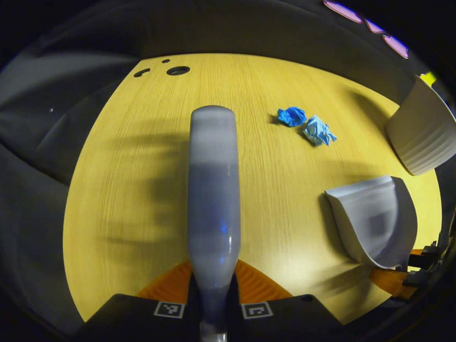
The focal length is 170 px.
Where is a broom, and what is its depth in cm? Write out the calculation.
Pixel: (213, 191)
Endpoints: (187, 239), (240, 239)
Size in the image = 240 − 187 = 53 px
Real size ≈ 3.4 cm
Distance = focal length × real size / size in the image = 170 × 3.4 / 53 = 10.9 cm
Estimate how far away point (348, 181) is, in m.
0.21
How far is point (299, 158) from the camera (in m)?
0.22
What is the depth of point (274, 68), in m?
0.32
